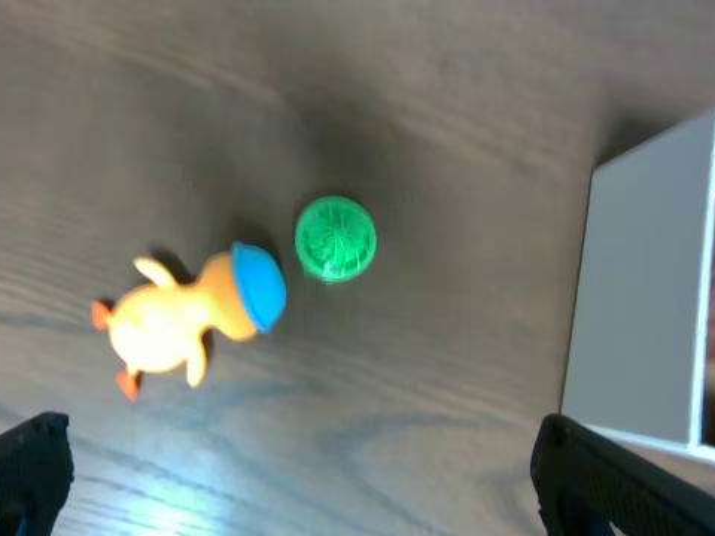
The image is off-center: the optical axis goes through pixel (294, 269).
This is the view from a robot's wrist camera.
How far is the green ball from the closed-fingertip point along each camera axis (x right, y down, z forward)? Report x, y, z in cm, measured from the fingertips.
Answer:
(2.7, -5.1, 20.7)
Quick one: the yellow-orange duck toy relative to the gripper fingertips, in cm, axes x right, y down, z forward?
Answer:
(-7.2, -0.7, 17.1)
